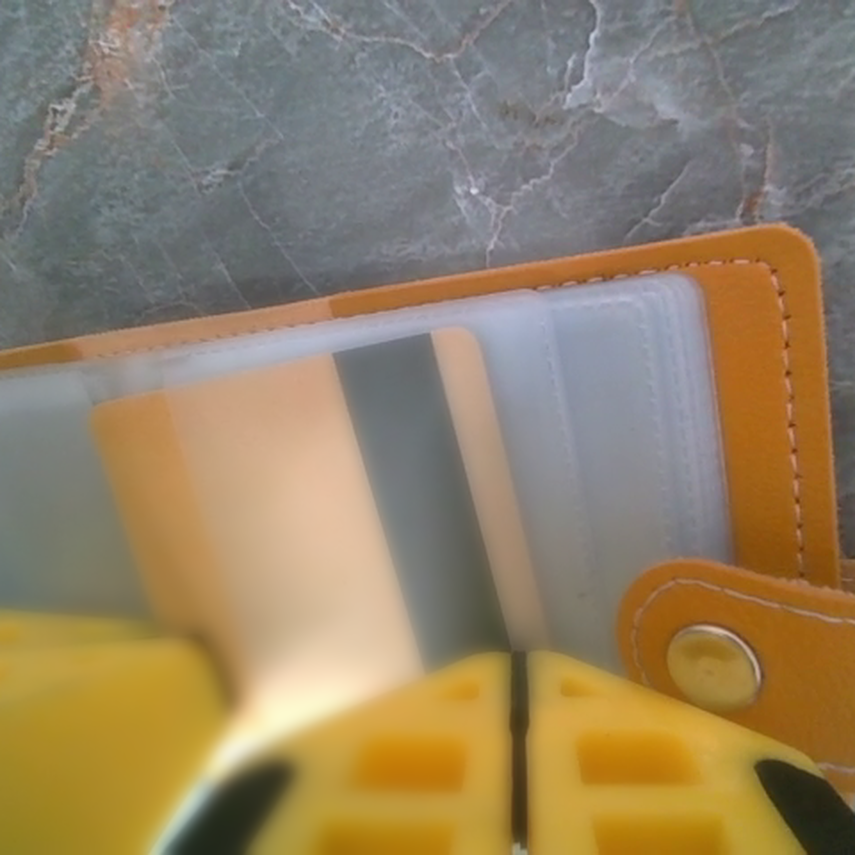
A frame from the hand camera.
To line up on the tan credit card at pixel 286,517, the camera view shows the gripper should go up.
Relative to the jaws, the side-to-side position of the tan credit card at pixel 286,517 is 1.2 in to the left.
